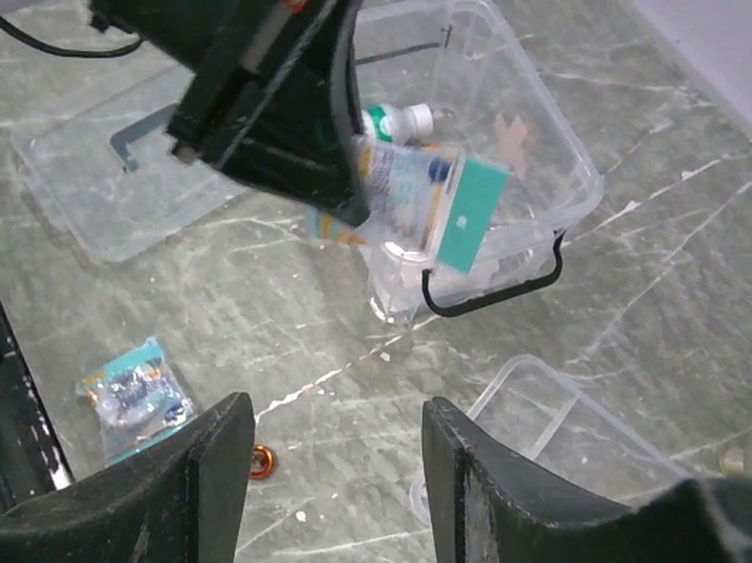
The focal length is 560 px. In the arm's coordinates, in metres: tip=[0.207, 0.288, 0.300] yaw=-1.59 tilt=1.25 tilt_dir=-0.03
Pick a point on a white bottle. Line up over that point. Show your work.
White bottle: pixel (391, 124)
Where the gripper would land: (339, 497)
Gap right in the image ≈ 0.040 m
Gap up in the image ≈ 0.313 m
Image right, in the arm's axes = (cos(yaw), sin(yaw)) = (cos(-1.59), sin(-1.59)) = (-0.019, -1.000)
Image up, in the arm's axes = (-sin(yaw), cos(yaw)) = (1.000, -0.019)
Move = gap right × image right + gap up × image up = 0.040 × (-0.019, -1.000) + 0.313 × (1.000, -0.019) = (0.312, -0.046) m
Goal = tip + move = (0.207, 0.288) + (0.312, -0.046) = (0.519, 0.242) m
Distance to move = √(0.312² + (-0.046)²) = 0.315 m
Lined up before moving (within 0.02 m)? 0.315 ≥ 0.02, so no
